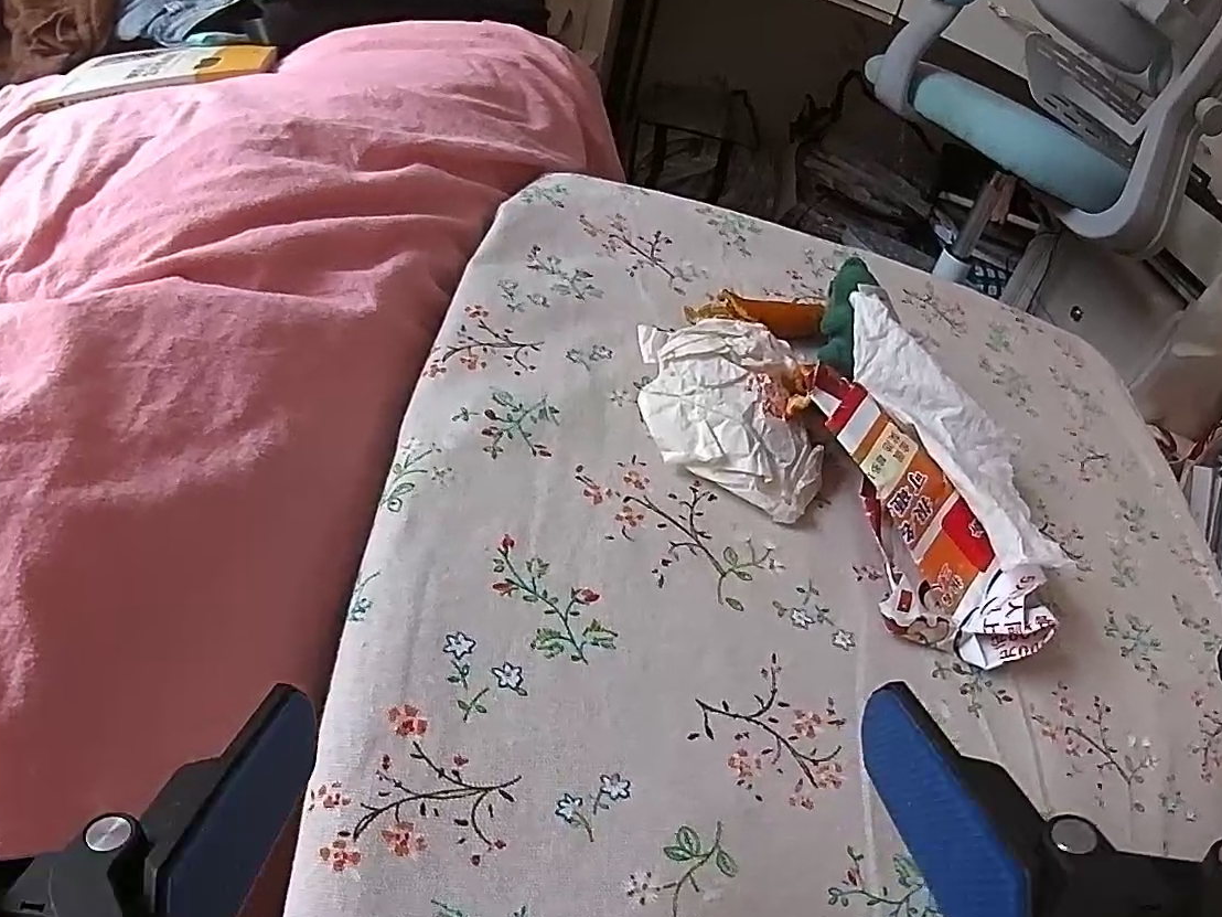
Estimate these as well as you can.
[INFO] true width of the crumpled white paper at (727,429): 6.3 centimetres
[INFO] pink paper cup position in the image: Not in the image
[INFO] floral tablecloth pixel: (590,722)
[INFO] pink bed in frame: Yes
[INFO] pixel of the orange-red snack wrapper: (914,518)
